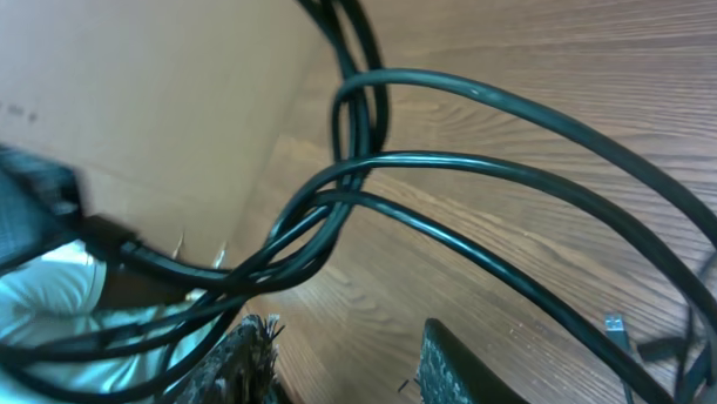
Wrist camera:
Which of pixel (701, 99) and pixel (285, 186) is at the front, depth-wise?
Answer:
Pixel (701, 99).
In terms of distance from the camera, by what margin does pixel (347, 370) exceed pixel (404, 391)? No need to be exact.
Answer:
73 millimetres.
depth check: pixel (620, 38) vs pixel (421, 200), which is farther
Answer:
Pixel (421, 200).
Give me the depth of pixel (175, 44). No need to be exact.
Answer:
753 millimetres.
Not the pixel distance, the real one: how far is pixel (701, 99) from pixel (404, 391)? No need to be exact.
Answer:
396 millimetres.
